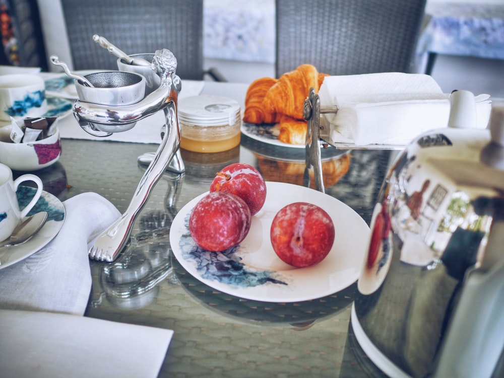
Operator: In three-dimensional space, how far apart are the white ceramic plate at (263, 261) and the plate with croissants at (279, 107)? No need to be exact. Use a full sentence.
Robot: In the real scene, the white ceramic plate at (263, 261) and the plate with croissants at (279, 107) are separated by 30 centimetres, point to point.
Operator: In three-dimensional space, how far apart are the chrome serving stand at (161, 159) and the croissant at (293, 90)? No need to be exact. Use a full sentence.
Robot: In the real scene, the chrome serving stand at (161, 159) and the croissant at (293, 90) are separated by 25 centimetres, point to point.
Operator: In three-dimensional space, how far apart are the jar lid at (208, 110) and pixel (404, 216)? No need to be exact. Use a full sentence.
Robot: In the real scene, the jar lid at (208, 110) and pixel (404, 216) are separated by 36 centimetres, point to point.
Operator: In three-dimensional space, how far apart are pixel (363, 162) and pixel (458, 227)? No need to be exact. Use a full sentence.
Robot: In the real scene, pixel (363, 162) and pixel (458, 227) are separated by 34 centimetres, point to point.
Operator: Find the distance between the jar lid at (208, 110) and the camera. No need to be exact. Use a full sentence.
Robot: The estimated depth of the jar lid at (208, 110) from the camera is 73 centimetres.
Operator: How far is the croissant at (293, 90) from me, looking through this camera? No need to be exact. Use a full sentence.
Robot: Looking through the camera, the croissant at (293, 90) is about 77 centimetres away.
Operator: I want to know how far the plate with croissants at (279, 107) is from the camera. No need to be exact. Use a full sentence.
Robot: The depth of the plate with croissants at (279, 107) is 78 centimetres.
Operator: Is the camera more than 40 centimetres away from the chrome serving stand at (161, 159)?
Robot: Yes
